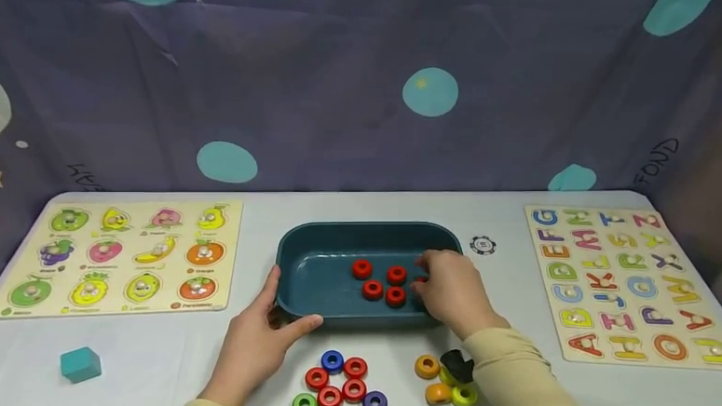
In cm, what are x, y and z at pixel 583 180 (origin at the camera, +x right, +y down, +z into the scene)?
(38.1, -4.3, 74.8)

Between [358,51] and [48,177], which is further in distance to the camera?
[48,177]

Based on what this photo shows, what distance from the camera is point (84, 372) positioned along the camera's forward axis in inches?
19.34

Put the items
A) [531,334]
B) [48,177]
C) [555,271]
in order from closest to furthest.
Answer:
[531,334] < [555,271] < [48,177]

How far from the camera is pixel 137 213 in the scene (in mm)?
697

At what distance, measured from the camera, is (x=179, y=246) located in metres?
0.648

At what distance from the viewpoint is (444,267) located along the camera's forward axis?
48.4 centimetres

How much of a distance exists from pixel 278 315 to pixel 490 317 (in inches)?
10.71

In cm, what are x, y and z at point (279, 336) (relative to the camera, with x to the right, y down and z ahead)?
(-8.8, 16.1, 46.0)

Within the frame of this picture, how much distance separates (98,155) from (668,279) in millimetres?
869

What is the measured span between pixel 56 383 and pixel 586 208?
0.795m

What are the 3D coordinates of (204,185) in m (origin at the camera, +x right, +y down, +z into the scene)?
(-0.255, -0.031, 0.725)

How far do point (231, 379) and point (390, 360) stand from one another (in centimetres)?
19.8

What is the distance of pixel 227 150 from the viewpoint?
2.186 feet

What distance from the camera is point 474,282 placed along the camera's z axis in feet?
1.551

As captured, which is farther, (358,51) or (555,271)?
(555,271)

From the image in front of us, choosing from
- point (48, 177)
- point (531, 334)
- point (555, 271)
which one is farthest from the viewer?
point (48, 177)

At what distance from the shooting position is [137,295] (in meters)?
0.584

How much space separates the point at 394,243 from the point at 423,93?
0.241m

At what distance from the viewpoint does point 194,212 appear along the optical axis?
706mm

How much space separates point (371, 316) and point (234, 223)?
0.904 feet

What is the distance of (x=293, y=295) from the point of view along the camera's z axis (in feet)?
1.903
